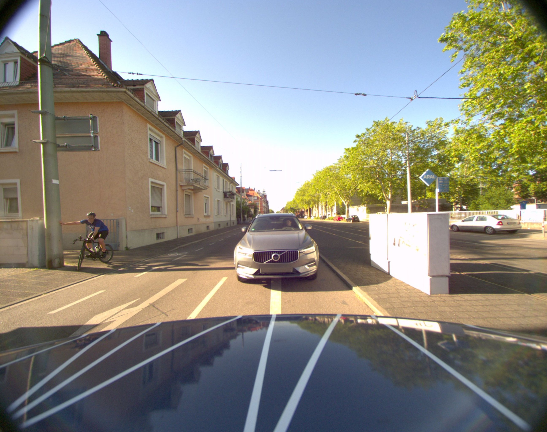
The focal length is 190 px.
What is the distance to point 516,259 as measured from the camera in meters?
6.11

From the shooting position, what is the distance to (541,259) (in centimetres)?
604

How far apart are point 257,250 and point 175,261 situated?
530 centimetres

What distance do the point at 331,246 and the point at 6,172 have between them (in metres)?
16.1

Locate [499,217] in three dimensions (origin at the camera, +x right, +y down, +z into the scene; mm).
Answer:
(16214, -68, 13842)

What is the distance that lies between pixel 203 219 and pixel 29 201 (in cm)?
1100

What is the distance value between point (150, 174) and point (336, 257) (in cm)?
1105

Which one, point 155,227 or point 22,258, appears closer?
point 22,258

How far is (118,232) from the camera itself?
898 centimetres

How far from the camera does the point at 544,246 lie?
8.57 m

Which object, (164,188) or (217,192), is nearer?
(164,188)

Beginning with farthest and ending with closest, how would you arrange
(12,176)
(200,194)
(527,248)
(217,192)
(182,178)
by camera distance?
(217,192) > (200,194) > (182,178) > (12,176) > (527,248)

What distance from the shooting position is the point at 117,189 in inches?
362

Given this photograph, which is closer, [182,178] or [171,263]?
[171,263]

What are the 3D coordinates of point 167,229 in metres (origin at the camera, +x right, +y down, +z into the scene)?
(-7.06, 0.76, 12.64)

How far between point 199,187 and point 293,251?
13.9m

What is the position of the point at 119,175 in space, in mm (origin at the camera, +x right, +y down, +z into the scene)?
(-7451, -2037, 9208)

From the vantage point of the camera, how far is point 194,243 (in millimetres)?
12450

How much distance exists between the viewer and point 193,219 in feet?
55.0

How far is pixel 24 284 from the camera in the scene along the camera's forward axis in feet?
16.4

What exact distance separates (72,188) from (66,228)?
4.61 metres

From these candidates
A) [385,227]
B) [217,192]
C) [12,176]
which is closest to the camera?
[385,227]

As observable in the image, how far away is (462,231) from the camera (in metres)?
16.7
